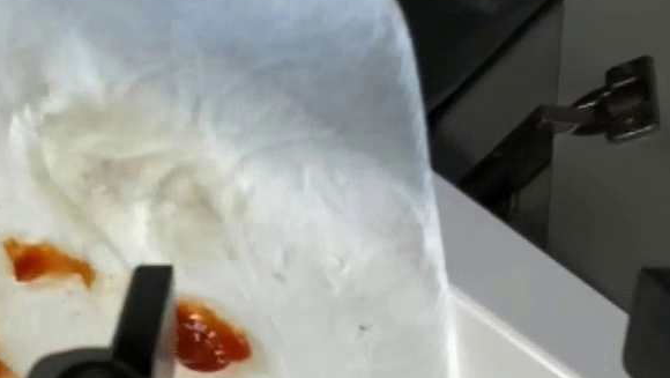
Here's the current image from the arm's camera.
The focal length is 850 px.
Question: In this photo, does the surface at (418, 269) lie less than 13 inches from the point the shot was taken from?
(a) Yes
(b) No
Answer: a

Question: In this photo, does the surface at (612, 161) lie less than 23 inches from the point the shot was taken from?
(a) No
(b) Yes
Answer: b

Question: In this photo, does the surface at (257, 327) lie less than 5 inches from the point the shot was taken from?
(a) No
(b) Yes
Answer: a

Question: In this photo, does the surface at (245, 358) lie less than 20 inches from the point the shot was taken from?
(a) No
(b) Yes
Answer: b

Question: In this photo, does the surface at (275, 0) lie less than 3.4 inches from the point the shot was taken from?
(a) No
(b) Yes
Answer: a

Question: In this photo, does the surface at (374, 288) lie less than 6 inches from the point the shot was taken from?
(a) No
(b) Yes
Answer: a

